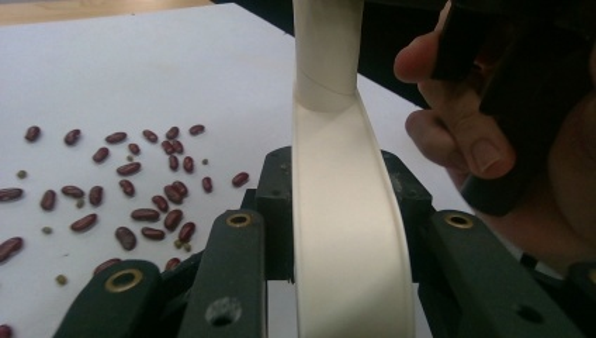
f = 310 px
Do you think the spot at pixel (113, 296) or the beans seen at (128, 188) is closer to the camera?
Answer: the spot at pixel (113, 296)
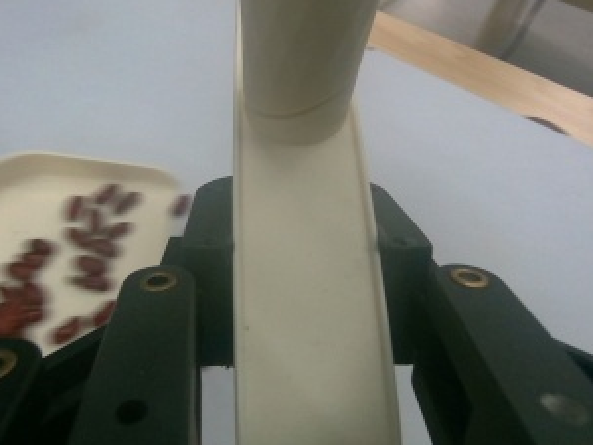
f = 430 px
Do you think the spot at pixel (368, 380) or the spot at pixel (554, 277) is closer to the camera?
Answer: the spot at pixel (368, 380)
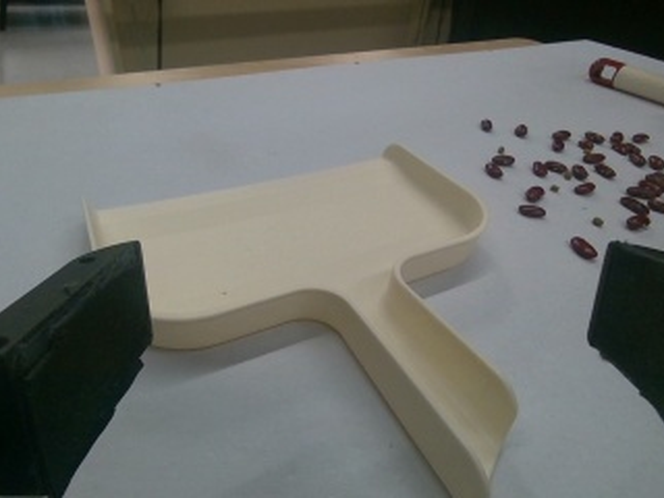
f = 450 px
Do you think the spot at pixel (453, 299) or the spot at pixel (34, 183) is closer to the camera?
Answer: the spot at pixel (453, 299)
